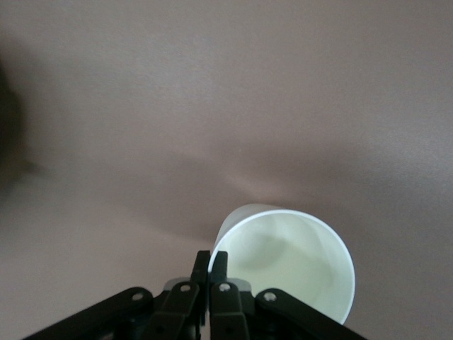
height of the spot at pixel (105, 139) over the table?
It's 0 mm up.
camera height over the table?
It's 241 mm up.
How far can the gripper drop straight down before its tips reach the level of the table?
I'd estimate 93 mm.
